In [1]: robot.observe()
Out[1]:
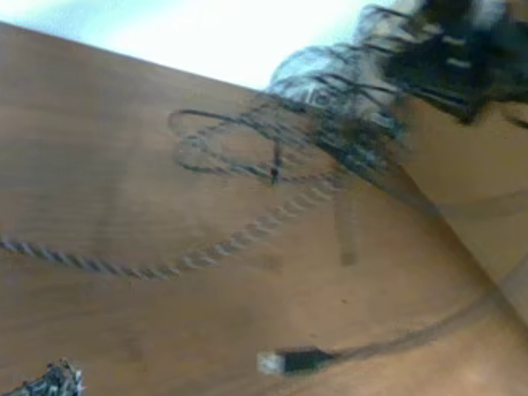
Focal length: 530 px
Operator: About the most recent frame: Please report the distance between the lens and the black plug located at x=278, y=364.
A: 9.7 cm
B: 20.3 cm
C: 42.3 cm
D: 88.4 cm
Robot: C
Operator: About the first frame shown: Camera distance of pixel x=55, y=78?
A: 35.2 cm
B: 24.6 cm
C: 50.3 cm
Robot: C
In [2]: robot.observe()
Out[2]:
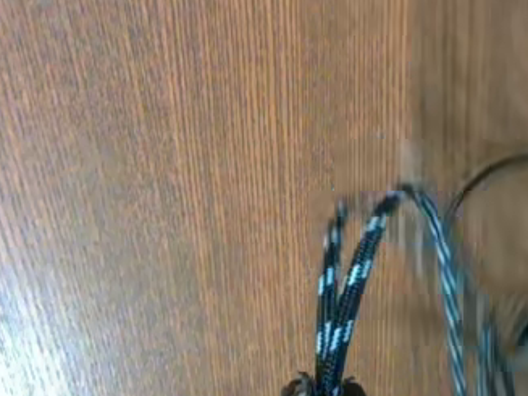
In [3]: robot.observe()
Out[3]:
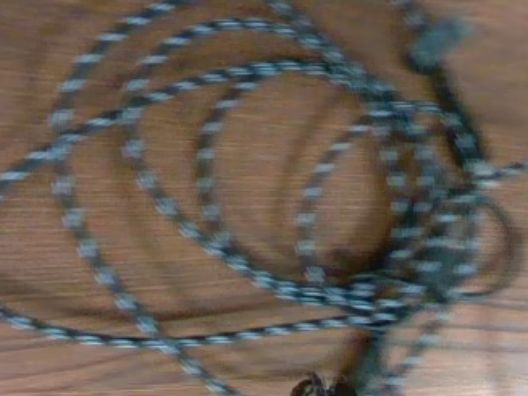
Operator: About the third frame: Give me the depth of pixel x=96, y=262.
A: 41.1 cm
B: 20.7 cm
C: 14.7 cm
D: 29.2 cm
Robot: B
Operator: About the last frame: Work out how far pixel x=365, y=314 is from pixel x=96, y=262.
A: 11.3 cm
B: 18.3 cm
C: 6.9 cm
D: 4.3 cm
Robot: A
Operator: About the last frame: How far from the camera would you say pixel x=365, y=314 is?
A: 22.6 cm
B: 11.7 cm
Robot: A
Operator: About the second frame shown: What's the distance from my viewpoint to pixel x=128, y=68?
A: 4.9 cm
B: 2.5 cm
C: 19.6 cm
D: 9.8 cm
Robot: C
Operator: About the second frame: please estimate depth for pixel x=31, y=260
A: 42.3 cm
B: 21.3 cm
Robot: B
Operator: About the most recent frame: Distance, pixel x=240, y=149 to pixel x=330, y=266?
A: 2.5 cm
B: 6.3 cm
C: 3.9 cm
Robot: B
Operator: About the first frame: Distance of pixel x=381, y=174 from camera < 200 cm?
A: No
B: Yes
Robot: B
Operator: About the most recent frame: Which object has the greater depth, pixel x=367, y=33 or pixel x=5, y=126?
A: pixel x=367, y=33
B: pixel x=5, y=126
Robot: A
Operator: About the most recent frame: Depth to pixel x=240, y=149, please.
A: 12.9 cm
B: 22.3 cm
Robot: B
